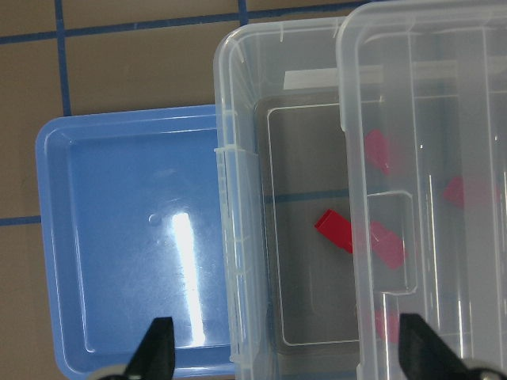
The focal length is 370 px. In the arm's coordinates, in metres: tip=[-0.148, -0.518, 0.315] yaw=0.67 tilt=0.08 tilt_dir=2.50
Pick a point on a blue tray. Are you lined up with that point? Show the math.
Blue tray: at (129, 186)
Going straight down, the gripper lands at: (270, 229)
Gap right in the picture ≈ -0.184 m
Gap up in the picture ≈ 0.058 m
Picture right, in the arm's axes = (cos(yaw), sin(yaw)) = (cos(0.67), sin(0.67)) = (0.784, 0.621)
Picture up, in the arm's axes = (-sin(yaw), cos(yaw)) = (-0.621, 0.784)
Move = gap right × picture right + gap up × picture up = -0.184 × (0.784, 0.621) + 0.058 × (-0.621, 0.784) = (-0.180, -0.069) m
New position = tip + move = (-0.148, -0.518) + (-0.180, -0.069) = (-0.328, -0.587) m
Distance to move = √((-0.180)² + (-0.069)²) = 0.193 m
Lined up (within 0.02 m)? 0.193 ≥ 0.02, so no
